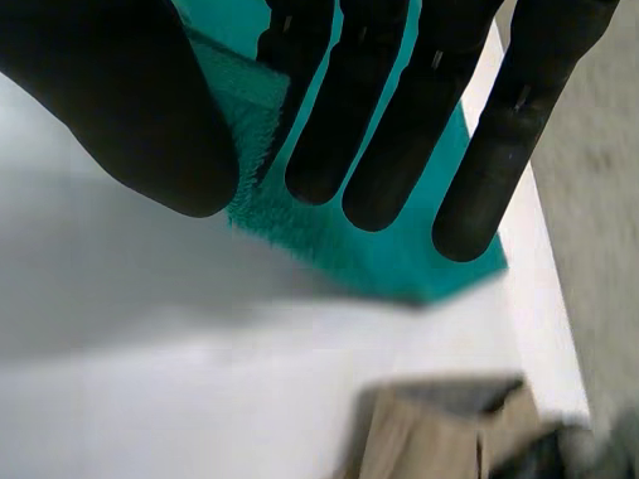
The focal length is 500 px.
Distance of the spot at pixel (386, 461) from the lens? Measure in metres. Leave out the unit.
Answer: 0.215
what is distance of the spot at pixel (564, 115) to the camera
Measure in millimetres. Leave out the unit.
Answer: 581
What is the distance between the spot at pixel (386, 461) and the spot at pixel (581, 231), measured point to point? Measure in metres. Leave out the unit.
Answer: 0.452
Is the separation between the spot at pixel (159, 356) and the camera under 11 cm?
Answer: no
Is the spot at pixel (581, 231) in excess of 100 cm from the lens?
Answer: no
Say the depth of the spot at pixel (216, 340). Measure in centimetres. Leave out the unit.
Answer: 20.4
